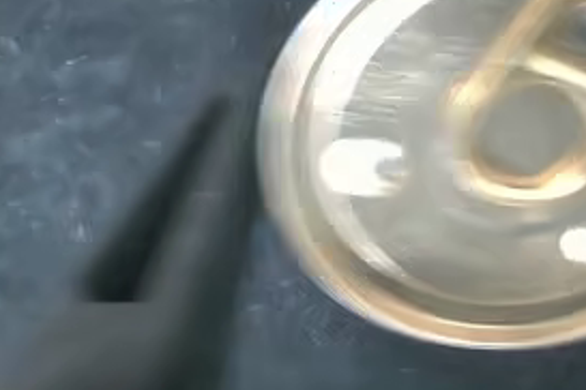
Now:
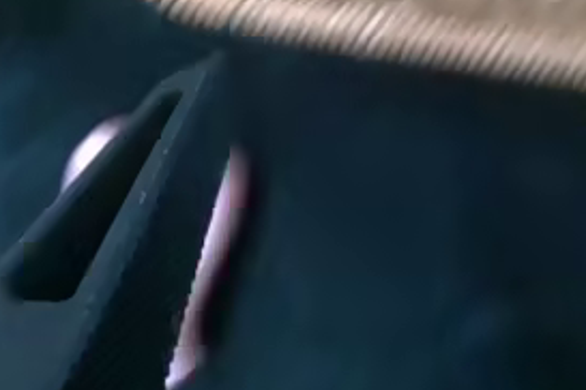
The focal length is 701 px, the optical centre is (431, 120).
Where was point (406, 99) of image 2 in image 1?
out of view
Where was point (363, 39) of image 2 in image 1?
out of view
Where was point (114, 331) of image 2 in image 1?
on the gripper
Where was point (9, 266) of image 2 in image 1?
on the gripper
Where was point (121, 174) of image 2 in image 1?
on the gripper
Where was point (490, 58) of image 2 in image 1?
out of view
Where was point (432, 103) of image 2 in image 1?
out of view
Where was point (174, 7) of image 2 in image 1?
out of view
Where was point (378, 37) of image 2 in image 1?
out of view
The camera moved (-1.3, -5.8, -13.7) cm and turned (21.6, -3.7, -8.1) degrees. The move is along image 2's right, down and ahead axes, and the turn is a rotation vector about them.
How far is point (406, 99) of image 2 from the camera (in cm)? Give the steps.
Match in image 1: out of view, so can't triangulate
Depth by eye ≈ 24.4 cm
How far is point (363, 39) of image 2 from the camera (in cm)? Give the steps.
Match in image 1: out of view, so can't triangulate
Depth by eye ≈ 17.5 cm
